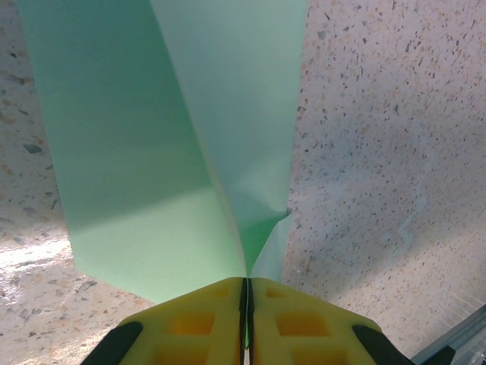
Operator: Which side of the fingers is the folded paper at (153, 136) on, and how far over, in centimeters? Number only. Count right as positive.
Robot: -3.3
Operator: Project the fingertip-to-folded paper at (153, 136) vector onto the approach axis: how long is it, in centimeters? Number only.
Robot: 3.1
